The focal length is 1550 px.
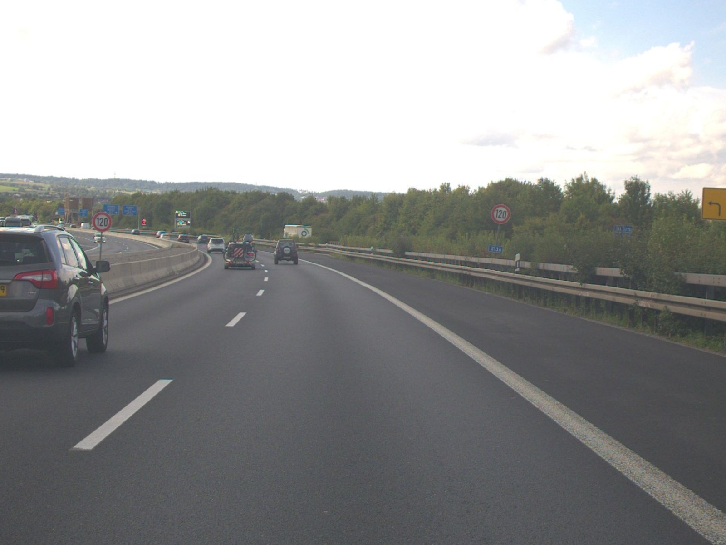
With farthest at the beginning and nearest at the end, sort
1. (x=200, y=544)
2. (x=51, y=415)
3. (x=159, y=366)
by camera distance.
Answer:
(x=159, y=366) > (x=51, y=415) > (x=200, y=544)

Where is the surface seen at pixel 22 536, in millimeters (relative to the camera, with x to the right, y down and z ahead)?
(-1787, 1378, 8166)

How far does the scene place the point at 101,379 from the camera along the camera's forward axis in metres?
17.6

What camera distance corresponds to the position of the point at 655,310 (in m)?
31.1

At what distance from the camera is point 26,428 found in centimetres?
1290

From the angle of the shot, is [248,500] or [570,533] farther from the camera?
[248,500]

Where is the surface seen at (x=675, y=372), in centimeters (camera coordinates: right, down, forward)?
(390, 123, 1943)

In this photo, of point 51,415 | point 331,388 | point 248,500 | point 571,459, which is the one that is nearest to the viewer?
point 248,500

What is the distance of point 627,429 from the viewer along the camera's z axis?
519 inches

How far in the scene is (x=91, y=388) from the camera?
16.3m

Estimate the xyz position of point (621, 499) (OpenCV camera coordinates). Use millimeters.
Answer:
(1578, 1374, 9492)

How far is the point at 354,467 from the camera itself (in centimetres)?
1092

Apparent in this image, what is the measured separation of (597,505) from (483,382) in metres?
8.40

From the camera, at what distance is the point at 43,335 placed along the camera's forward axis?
659 inches

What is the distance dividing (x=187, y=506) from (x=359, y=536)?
142 cm

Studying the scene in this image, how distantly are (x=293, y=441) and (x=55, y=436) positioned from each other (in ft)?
6.32

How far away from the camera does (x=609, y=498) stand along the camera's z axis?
376 inches

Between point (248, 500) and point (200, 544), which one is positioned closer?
point (200, 544)

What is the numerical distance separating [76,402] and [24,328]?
1.90 meters

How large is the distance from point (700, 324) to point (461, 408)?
561 inches

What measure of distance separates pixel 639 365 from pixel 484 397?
5180 mm

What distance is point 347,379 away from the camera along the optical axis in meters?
17.9

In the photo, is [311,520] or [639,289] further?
[639,289]
